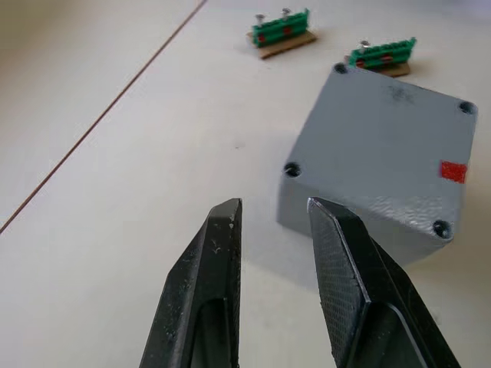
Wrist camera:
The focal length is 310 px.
open gripper how much for the lid (mm)? Leave out the unit.
=> 72
What distance is the lid from the camera at (mm)? Leave out the unit.
=> 143
